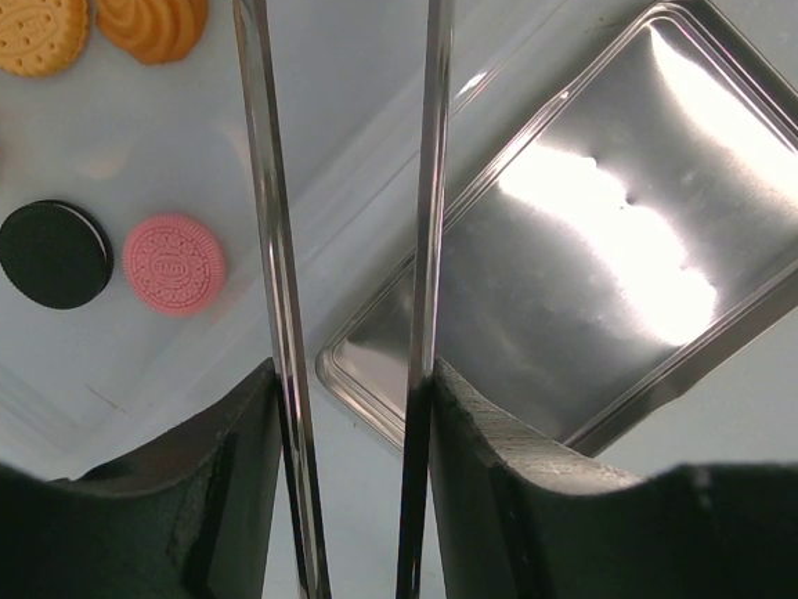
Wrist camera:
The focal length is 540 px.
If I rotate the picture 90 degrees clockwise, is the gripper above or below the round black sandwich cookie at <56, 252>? Below
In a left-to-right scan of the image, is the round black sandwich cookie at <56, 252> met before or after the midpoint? Before
